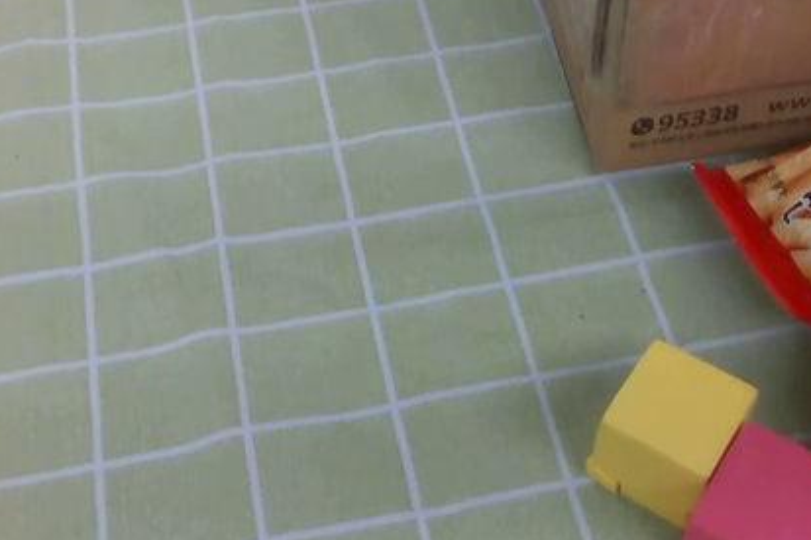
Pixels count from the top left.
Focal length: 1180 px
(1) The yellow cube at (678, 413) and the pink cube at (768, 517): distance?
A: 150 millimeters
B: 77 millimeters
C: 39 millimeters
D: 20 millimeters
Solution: C
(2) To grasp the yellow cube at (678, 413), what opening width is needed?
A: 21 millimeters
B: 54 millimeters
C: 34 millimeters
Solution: C
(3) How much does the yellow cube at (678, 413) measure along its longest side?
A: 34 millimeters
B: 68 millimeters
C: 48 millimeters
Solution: C
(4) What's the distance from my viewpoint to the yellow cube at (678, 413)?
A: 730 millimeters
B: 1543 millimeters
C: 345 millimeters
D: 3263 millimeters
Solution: C
